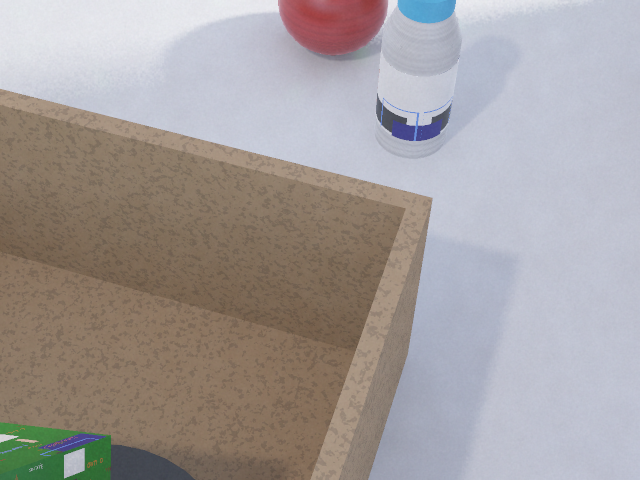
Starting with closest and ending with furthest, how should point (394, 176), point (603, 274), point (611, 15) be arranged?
point (603, 274), point (394, 176), point (611, 15)

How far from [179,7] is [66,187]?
23.3cm

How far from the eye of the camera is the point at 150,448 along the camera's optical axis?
49.2cm

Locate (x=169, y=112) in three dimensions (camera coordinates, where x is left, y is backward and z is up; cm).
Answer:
(8.9, -63.1, 7.6)

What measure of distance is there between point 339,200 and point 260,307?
0.103m

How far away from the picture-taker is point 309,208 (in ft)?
1.480

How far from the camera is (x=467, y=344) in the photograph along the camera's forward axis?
53.5 centimetres

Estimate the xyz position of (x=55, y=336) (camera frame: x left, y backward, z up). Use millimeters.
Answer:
(131, -528, -48)

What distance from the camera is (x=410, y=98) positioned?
0.575m

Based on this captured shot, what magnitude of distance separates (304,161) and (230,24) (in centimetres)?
12.7

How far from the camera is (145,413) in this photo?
19.80 inches

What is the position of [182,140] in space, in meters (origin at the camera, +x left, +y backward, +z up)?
(0.058, -0.452, 0.042)

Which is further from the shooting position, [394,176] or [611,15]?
[611,15]

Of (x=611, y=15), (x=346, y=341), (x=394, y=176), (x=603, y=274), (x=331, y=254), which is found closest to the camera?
(x=331, y=254)

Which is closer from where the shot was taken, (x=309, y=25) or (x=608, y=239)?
(x=608, y=239)

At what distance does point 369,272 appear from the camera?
1.550 ft

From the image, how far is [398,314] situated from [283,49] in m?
0.294

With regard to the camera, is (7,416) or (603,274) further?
(603,274)

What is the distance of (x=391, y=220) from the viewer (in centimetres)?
44.0

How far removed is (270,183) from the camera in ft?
1.464

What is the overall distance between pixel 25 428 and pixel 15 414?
0.500 feet

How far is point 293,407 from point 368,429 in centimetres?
9.2

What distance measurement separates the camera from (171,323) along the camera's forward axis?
0.534m
